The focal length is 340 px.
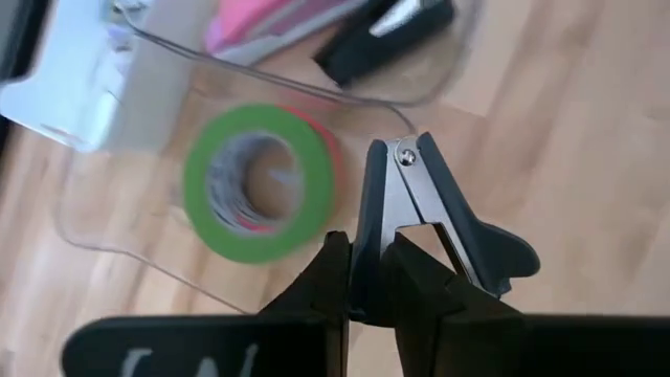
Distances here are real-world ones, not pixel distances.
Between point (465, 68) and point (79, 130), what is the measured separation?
38.8 cm

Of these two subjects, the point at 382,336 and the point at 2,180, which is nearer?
the point at 382,336

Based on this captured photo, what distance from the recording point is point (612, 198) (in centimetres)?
26.6

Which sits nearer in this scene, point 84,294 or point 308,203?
point 308,203

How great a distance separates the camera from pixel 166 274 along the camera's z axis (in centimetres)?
35.9

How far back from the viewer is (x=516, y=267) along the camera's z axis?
0.12 metres

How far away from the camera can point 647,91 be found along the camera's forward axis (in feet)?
0.86

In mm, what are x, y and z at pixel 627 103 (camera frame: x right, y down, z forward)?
(230, -70, 265)

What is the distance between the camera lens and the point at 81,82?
14.55 inches

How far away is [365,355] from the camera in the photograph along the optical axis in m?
0.31

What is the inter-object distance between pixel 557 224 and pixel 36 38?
0.61m

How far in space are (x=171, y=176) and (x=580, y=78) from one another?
1.289 feet

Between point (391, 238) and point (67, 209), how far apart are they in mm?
438

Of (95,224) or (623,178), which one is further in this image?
(95,224)

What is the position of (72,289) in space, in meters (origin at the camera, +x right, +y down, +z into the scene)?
(-0.306, 0.113, 0.388)

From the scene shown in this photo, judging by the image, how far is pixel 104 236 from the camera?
14.91 inches

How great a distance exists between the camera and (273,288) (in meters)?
0.33
